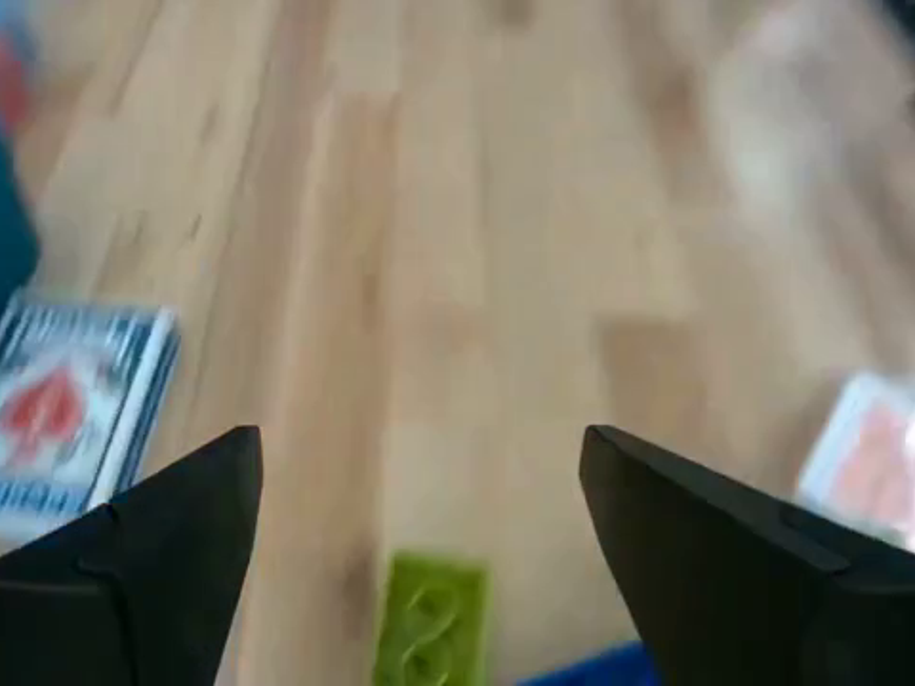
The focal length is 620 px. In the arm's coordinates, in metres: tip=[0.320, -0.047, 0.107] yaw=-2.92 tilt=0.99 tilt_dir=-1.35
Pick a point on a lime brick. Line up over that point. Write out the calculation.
Lime brick: at (427, 614)
Where the gripper would land: (408, 613)
Gap right in the picture ≈ 0.006 m
Gap up in the picture ≈ 0.000 m
Picture right, in the arm's axes = (cos(yaw), sin(yaw)) = (cos(-2.92), sin(-2.92)) = (-0.976, -0.220)
Picture up, in the arm's axes = (-sin(yaw), cos(yaw)) = (0.220, -0.976)
Move = gap right × picture right + gap up × picture up = 0.006 × (-0.976, -0.220) + 0.000 × (0.220, -0.976) = (-0.006, -0.001) m
Target = tip + move = (0.320, -0.047) + (-0.006, -0.001) = (0.314, -0.048) m
Distance to move = √((-0.006)² + (-0.001)²) = 0.006 m
Already lined up (within 0.02 m)? 0.006 < 0.02, so yes
